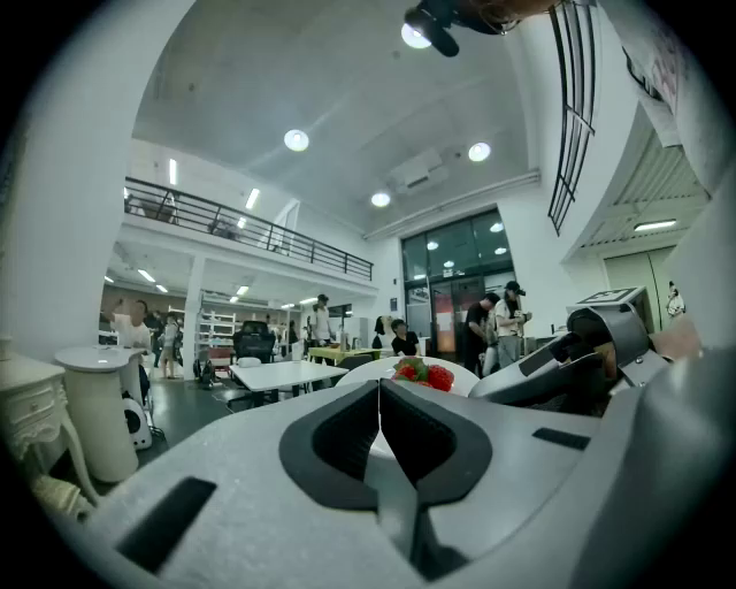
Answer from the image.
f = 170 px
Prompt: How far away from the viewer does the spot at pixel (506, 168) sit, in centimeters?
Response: approx. 370.8 cm

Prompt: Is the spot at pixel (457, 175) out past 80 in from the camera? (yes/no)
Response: yes

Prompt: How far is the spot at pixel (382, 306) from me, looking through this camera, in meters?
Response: approx. 6.511 m

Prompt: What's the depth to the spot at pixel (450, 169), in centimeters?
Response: approx. 432.8 cm

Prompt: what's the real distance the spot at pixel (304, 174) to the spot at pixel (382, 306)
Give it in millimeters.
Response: approx. 5152 mm

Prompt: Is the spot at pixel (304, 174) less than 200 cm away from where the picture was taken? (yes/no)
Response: no

